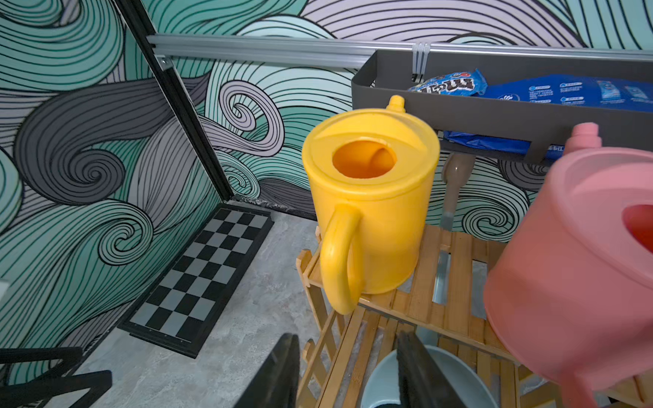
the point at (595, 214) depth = 11.3 centimetres
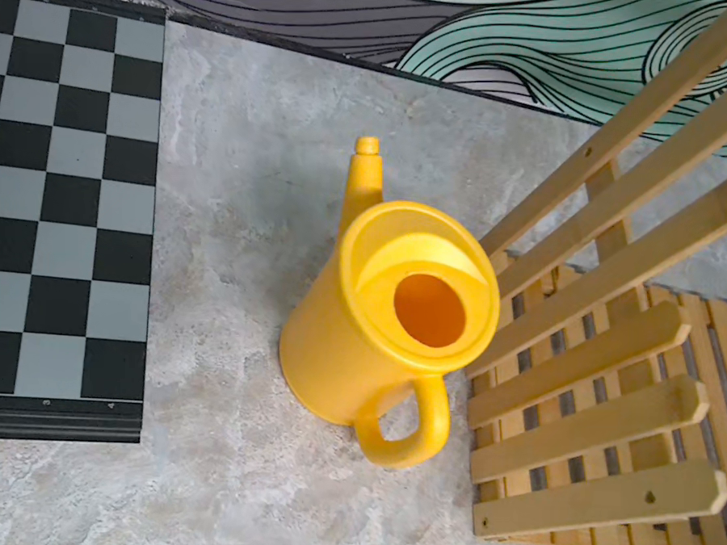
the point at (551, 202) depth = 39.5 centimetres
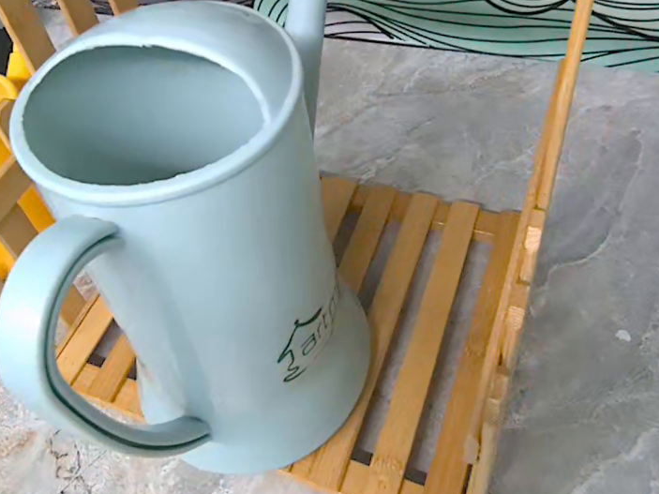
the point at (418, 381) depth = 38.4 centimetres
